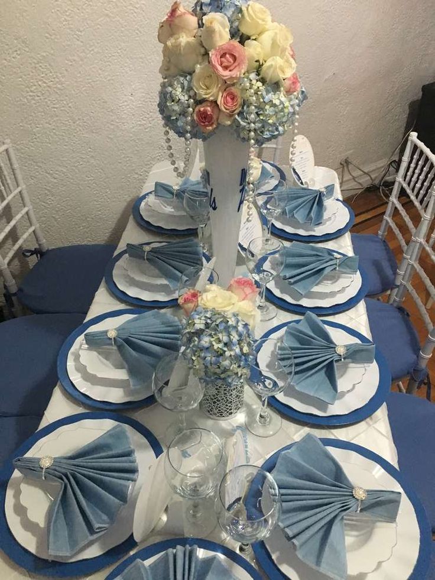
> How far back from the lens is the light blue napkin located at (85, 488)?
1.26 m
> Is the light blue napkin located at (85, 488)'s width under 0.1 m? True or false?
false
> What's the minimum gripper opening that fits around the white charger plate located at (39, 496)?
0.30 m
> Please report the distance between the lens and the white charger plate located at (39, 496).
1.28 m
